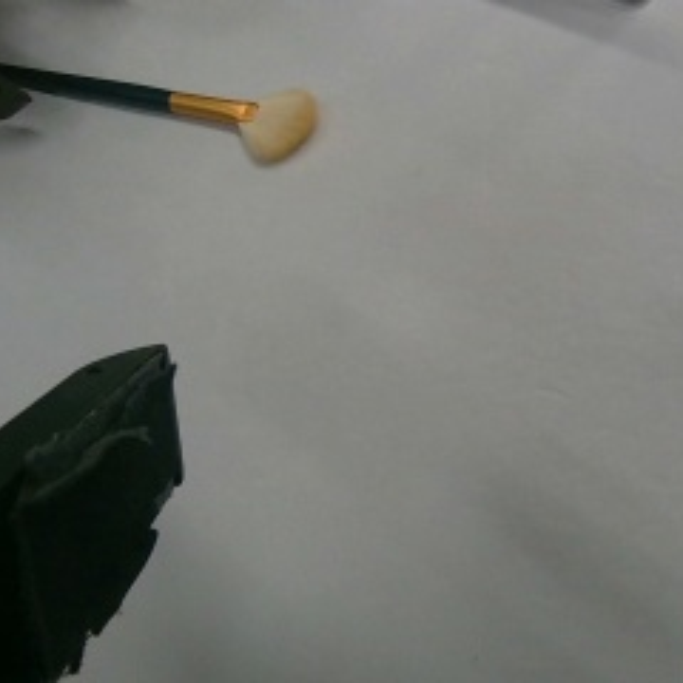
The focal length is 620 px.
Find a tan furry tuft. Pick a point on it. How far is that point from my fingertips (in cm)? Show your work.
Where the fingertips would meet: pixel (457, 377), depth ≈ 11.2 cm
Tan furry tuft: pixel (283, 126), depth ≈ 21.9 cm
Forward = object depth - fingertip depth = 21.9 - 11.2 = 10.7 cm
Right of the fingertips ≈ -5.3 cm
Down from the fingertips ≈ -8.2 cm
Total distance = √(forward² + right² + down²) = √(10.7² + (-5.3)² + (-8.2)²) = 14.5 cm
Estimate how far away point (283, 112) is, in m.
0.222
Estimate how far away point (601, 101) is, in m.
0.210
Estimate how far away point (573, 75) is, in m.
0.217
